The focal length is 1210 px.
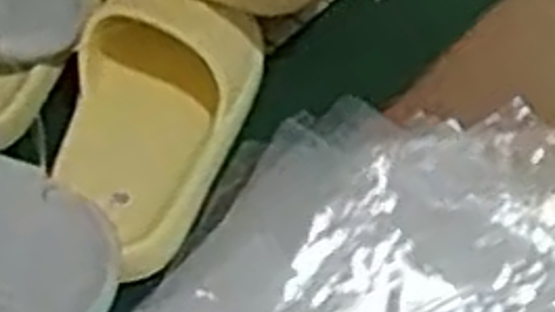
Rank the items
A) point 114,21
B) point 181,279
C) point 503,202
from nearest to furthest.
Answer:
point 503,202 < point 181,279 < point 114,21

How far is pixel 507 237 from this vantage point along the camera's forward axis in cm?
55.0

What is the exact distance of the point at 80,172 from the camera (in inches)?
26.13

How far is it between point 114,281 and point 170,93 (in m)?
0.135

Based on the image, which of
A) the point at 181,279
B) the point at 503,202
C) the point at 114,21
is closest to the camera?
the point at 503,202

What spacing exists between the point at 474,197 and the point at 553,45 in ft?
0.862

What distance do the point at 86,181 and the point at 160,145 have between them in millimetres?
48

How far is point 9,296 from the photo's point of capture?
0.577 meters

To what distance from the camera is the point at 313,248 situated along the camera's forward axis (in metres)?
0.569

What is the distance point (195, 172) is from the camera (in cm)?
68.0

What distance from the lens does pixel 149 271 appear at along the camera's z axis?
64.2cm

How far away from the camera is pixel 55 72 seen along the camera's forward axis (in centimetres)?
71.4

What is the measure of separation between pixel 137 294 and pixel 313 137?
0.467 feet

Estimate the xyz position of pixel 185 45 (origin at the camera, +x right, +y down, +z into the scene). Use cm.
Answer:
(-5.4, -6.5, 71.1)

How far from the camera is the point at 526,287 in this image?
52.6cm

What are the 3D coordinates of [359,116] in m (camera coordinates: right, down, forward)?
(0.047, -0.023, 0.715)

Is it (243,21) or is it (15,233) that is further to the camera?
(243,21)

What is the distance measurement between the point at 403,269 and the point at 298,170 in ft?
0.493

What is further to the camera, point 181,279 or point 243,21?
point 243,21

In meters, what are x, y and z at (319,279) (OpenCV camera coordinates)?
(0.018, 0.055, 0.550)

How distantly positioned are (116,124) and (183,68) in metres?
0.055

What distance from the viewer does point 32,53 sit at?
0.700 metres
